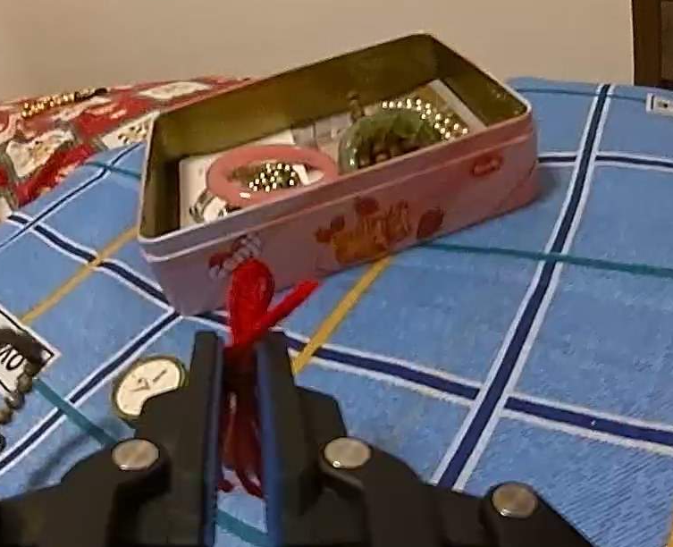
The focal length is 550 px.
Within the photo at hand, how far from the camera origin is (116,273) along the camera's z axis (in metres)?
0.289

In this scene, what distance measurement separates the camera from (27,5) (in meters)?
1.721

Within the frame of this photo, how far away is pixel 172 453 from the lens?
0.260ft

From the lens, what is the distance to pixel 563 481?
15.4 centimetres

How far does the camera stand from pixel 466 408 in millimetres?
187

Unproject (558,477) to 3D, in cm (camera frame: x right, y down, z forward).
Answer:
(7.2, 6.5, 15.5)

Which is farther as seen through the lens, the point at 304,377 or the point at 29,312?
the point at 29,312

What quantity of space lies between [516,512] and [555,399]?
0.390 ft

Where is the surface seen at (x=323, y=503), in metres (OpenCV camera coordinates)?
(-0.001, 0.035, 0.077)

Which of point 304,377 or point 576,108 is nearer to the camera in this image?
point 304,377

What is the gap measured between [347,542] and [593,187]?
239 millimetres

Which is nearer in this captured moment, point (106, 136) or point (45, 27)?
point (106, 136)

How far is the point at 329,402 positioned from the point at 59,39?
218.2cm

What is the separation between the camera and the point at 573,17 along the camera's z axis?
109.0 centimetres

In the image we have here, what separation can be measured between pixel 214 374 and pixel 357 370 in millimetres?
118

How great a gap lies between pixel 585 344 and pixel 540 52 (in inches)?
47.50

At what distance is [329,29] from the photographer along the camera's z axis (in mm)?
1371

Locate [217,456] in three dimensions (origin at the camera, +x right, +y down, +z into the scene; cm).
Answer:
(-1.8, 2.9, 8.2)

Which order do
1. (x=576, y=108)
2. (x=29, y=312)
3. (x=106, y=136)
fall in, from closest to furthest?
1. (x=29, y=312)
2. (x=576, y=108)
3. (x=106, y=136)

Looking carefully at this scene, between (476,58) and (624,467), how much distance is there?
1.286 meters

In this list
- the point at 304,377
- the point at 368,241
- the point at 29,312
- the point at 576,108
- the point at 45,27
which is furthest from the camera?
the point at 45,27

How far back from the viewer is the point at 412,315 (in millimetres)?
228

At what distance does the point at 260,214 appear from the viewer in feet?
0.765
